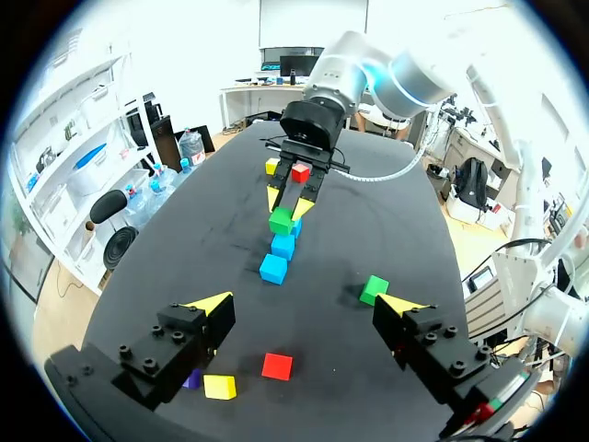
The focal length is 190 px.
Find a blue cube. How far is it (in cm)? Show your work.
Position in the image: (272, 269)
Endpoints: (269, 281), (277, 256)
Size in pixels = √((277 − 269)² + (281 − 256)²) = 26 px
Actual size ≈ 3.7 cm
Depth = focal length × actual size / size in pixels = 190 × 3.7 / 26 = 27.0 cm
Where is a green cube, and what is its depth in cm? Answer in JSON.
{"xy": [377, 285], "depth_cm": 24.5}
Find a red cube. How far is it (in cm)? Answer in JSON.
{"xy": [277, 366], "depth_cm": 17.3}
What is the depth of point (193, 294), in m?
0.253
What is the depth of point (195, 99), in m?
1.860
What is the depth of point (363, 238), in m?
0.339
